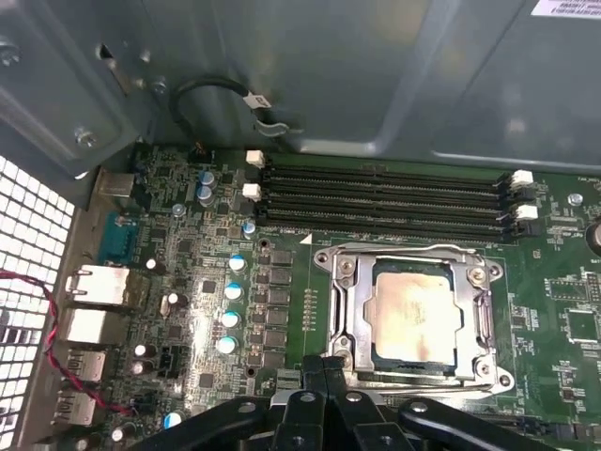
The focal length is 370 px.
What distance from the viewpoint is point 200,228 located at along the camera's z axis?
20.6cm

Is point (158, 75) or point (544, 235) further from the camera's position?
point (544, 235)

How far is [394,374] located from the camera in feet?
0.59

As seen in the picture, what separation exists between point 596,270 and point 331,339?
0.15m

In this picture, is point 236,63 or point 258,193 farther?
point 258,193

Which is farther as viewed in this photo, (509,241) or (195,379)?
(509,241)

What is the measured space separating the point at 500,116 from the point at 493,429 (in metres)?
0.14

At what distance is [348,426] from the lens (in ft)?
0.32

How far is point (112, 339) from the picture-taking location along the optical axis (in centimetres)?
17.2

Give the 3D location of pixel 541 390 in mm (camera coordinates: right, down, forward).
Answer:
(121, 80, 184)

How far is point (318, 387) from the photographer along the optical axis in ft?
0.42

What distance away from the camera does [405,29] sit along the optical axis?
139 mm

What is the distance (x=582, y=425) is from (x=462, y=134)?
0.15m

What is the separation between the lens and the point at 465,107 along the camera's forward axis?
0.17 metres

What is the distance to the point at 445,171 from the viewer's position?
218 millimetres

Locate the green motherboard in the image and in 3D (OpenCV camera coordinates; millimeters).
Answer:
(281, 281), at (-9, 27, 193)

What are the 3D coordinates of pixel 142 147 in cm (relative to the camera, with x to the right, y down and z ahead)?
(-9.3, -4.9, 22.1)

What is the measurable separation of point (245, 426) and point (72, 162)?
0.414ft
